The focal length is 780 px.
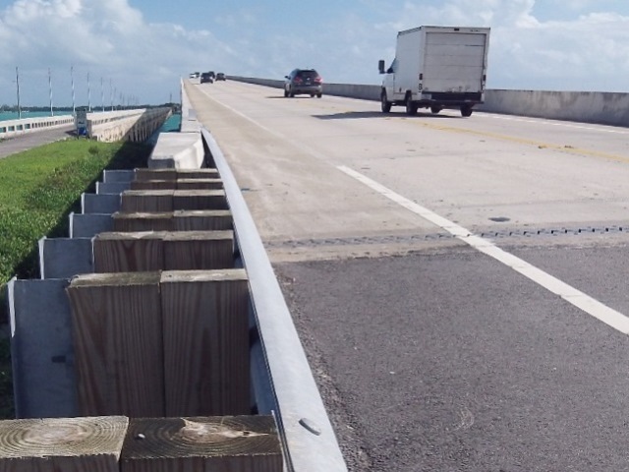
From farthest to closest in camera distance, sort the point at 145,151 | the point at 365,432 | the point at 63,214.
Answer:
1. the point at 145,151
2. the point at 63,214
3. the point at 365,432

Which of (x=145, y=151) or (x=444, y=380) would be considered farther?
(x=145, y=151)

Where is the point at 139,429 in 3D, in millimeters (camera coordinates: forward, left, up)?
(1698, 383, -421)

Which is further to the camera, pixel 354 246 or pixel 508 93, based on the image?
pixel 508 93

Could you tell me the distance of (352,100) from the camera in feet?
167

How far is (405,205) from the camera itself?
9633mm

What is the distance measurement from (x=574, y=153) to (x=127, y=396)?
578 inches

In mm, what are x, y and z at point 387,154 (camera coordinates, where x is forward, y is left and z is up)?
(15734, -1480, 1638)

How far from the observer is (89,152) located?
24047 millimetres

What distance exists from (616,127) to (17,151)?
20.5 meters

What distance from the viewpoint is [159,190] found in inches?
168

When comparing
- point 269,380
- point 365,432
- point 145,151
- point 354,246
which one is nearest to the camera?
point 269,380

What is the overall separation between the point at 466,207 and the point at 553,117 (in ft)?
80.9

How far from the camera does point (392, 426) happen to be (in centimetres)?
364

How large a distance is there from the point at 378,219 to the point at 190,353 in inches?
246

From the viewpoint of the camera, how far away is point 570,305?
5.46m

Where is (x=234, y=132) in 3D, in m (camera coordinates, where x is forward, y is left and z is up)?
(21.89, 2.25, 2.92)

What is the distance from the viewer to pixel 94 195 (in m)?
4.34

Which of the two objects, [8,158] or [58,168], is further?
[8,158]

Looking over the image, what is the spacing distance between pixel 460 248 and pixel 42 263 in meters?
4.71

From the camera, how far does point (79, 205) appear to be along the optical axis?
36.3 feet

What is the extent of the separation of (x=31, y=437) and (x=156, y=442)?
27cm

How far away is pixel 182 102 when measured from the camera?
28.5 meters
